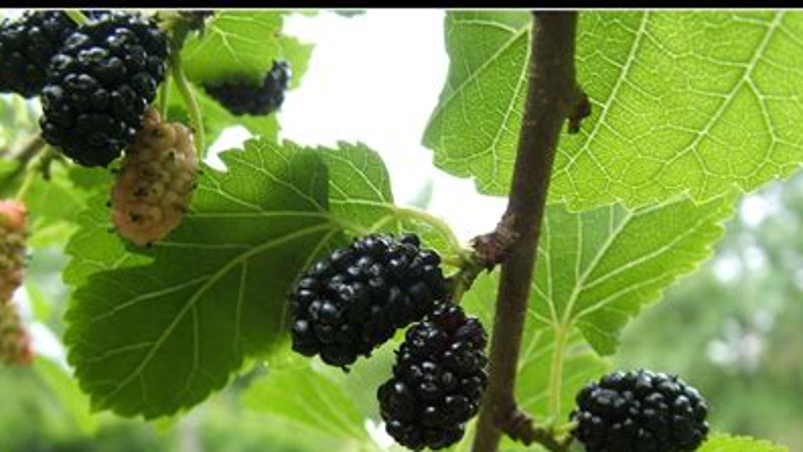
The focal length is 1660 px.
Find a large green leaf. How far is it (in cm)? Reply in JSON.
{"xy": [660, 100], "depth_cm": 24.7}
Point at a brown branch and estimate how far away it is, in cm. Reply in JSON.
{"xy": [514, 290], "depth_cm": 25.4}
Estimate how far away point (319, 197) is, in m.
0.27
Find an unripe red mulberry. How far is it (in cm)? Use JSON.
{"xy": [155, 181], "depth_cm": 25.3}
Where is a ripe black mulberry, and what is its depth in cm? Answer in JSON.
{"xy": [363, 296], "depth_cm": 24.5}
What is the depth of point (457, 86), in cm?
26.0
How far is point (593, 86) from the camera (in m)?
0.25
